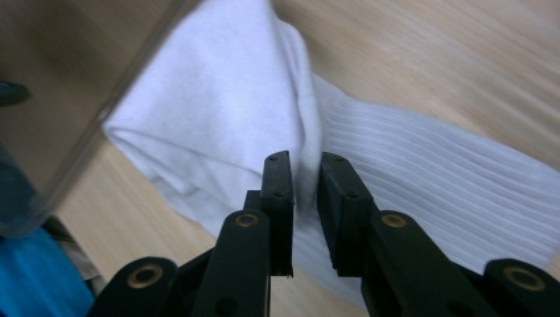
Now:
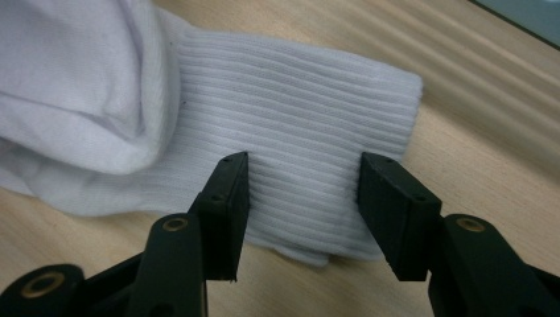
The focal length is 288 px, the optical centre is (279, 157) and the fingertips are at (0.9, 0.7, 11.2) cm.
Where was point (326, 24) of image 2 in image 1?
[485, 105]
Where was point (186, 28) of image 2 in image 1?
[341, 97]
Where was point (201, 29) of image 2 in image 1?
[356, 100]
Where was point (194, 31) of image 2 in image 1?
[349, 101]
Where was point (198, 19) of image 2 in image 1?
[353, 88]
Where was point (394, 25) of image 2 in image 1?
out of view
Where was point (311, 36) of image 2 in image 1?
[466, 116]
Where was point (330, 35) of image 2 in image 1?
[488, 117]
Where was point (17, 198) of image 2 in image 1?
[185, 222]
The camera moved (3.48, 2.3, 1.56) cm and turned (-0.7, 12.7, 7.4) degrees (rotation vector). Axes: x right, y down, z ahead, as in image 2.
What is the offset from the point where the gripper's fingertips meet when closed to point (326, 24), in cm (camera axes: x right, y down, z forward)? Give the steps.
In image 1: (485, 105)
Lens distortion: small
With the camera's turn undone = (485, 105) rotated by (0.7, -12.7, -7.4) degrees = (394, 88)
Shift in x = 394 - 326 = 68 px
Pixels from centre = 394 - 279 = 115 px
Depth = (focal length × move right - pixels from centre × move ahead) / shift = (288 × 3.48 - 115 × 1.56) / 68 = (1002.24 - 179.4) / 68 = 822.84 / 68 = 12.1 cm
Right of the camera = (x - centre x) × depth / focal length = (326 - 279) × 12.1 / 288 = 2.0 cm
Down from the camera = (y - centre y) × depth / focal length = (24 - 157) × 12.1 / 288 = -5.6 cm
Offset = (right, down, depth) - fingertips = (2.0, -5.6, 12.1) - (0.9, 0.7, 11.2) = (1.1, -6.3, 0.9) cm
Is that point where the fingertips would close? no
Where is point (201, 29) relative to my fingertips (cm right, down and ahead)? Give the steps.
In image 1: (356, 100)
Lens distortion: small
With the camera's turn undone = (356, 100) rotated by (0.7, -12.7, -7.4) degrees = (283, 93)
Shift in x = 283 - 201 = 82 px
Pixels from centre = 283 - 279 = 4 px
Depth = (focal length × move right - pixels from centre × move ahead) / shift = (288 × 3.48 - 4 × 1.56) / 82 = (1002.24 - 6.24) / 82 = 996 / 82 = 12.1 cm
Right of the camera = (x - centre x) × depth / focal length = (201 - 279) × 12.1 / 288 = -3.3 cm
Down from the camera = (y - centre y) × depth / focal length = (29 - 157) × 12.1 / 288 = -5.4 cm
Offset = (right, down, depth) - fingertips = (-3.3, -5.4, 12.1) - (0.9, 0.7, 11.2) = (-4.2, -6.1, 0.9) cm
Is that point where the fingertips would close? no
